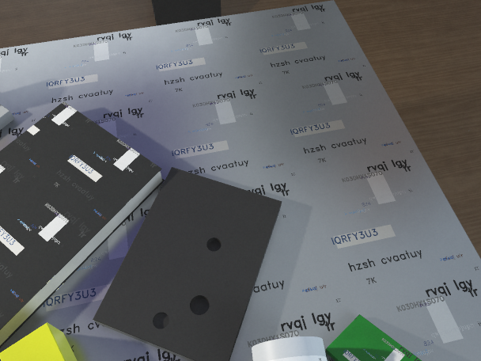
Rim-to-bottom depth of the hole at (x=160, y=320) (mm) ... 5
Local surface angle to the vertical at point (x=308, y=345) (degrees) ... 64
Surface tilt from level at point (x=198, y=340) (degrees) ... 0
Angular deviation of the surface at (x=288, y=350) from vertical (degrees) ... 83
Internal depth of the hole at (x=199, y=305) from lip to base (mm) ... 10
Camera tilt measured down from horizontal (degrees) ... 59
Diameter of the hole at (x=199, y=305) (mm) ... 19
